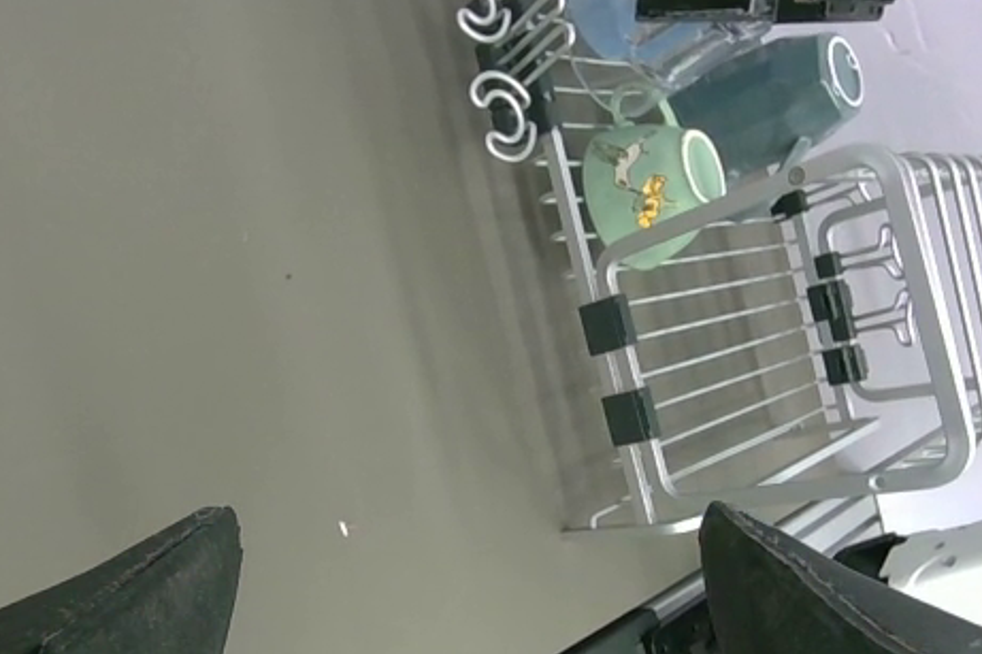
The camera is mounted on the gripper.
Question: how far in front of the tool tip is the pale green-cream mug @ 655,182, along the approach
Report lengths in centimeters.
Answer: Around 35.2 centimeters to go.

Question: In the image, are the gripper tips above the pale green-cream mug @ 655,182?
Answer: No.

